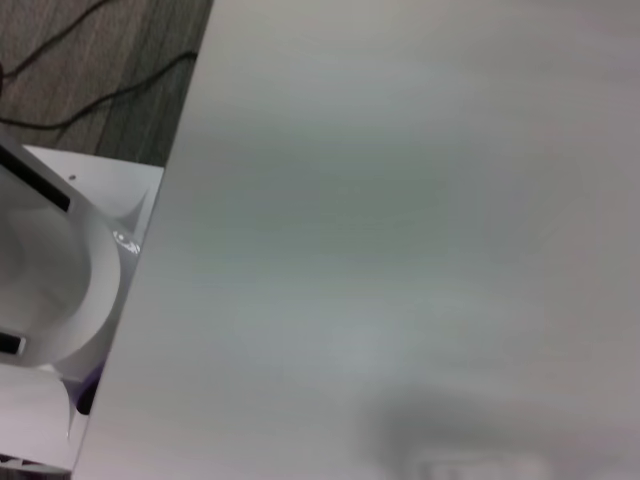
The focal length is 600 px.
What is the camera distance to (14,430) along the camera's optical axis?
2.335 feet

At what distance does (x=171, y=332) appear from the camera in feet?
0.793

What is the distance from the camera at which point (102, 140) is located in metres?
1.113

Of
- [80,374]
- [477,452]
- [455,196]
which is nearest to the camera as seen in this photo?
[477,452]

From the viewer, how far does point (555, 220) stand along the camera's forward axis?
243 millimetres

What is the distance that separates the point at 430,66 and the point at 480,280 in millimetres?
99

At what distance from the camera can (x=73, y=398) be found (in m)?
0.707

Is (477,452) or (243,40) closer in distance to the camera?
(477,452)

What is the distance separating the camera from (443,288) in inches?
9.35

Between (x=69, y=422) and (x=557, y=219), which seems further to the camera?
(x=69, y=422)

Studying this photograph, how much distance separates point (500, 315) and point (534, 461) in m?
0.052

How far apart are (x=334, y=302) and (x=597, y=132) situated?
5.12 inches

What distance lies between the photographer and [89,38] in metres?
1.184

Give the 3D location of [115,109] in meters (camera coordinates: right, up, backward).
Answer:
(-0.392, 0.245, -1.131)

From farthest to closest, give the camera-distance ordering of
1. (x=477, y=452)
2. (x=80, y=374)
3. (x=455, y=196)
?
(x=80, y=374), (x=455, y=196), (x=477, y=452)

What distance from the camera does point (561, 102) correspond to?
0.259 m

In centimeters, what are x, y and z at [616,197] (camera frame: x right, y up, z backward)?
(11.6, 1.8, -24.4)

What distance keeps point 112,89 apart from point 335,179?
3.314 feet

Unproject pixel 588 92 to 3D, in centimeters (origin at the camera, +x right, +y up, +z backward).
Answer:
(11.1, 6.3, -25.9)

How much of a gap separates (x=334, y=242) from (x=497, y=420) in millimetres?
91

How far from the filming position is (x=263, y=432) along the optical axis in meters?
0.226

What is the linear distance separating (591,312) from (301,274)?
0.112 m

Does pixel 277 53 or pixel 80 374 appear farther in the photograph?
pixel 80 374
